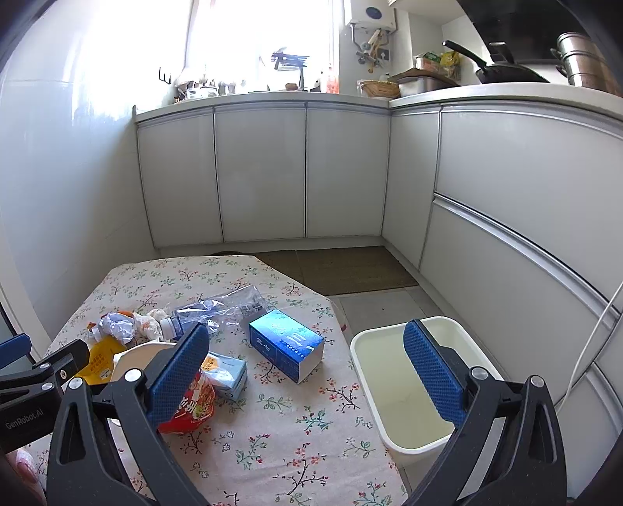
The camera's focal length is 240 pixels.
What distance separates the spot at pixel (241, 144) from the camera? 0.923 m, roughly.
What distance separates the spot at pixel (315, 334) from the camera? 0.321 m, roughly.
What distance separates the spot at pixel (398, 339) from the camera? 0.382 m, roughly.
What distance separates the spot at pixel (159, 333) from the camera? 0.333 m, roughly.
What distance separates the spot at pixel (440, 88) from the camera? 0.648 m, roughly.
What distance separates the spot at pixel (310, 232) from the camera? 1.161 m, roughly.
